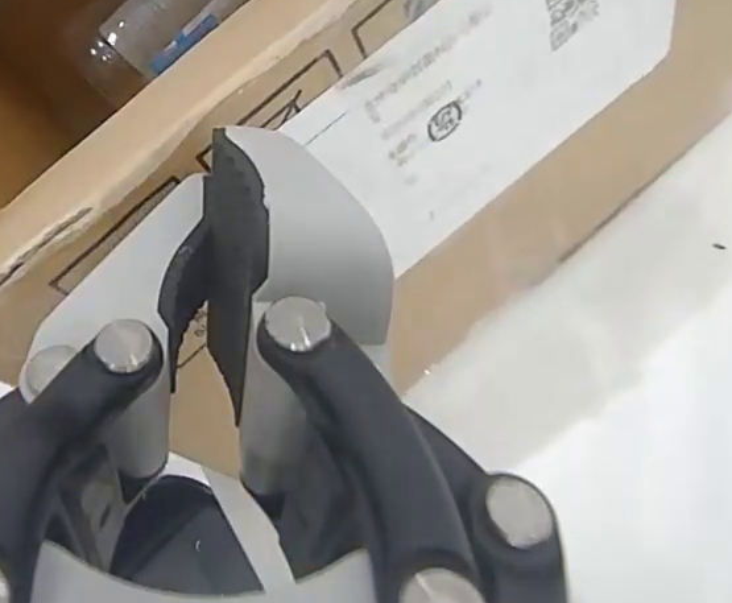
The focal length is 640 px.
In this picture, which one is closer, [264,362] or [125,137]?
[264,362]

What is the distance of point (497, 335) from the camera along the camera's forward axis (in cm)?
24.5

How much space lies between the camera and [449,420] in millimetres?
240

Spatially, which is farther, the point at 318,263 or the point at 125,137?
the point at 125,137

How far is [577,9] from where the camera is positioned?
16.0 centimetres

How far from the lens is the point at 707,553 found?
0.677ft

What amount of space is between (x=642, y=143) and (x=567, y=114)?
49mm

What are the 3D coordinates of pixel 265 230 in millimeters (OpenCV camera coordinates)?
(-15, -9, 91)

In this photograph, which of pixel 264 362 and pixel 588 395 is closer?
pixel 264 362

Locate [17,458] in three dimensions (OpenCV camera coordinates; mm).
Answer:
(-39, 18, 68)

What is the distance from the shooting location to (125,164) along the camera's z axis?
0.113 m

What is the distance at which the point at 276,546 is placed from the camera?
24.2 centimetres

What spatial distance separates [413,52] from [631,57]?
82 millimetres

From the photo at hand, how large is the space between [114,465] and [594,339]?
0.187m

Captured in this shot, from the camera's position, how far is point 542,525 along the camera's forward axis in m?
0.080

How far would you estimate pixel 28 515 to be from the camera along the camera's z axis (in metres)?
0.065

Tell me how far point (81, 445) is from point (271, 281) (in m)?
0.032

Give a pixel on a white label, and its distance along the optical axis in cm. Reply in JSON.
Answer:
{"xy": [521, 33], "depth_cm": 15.4}
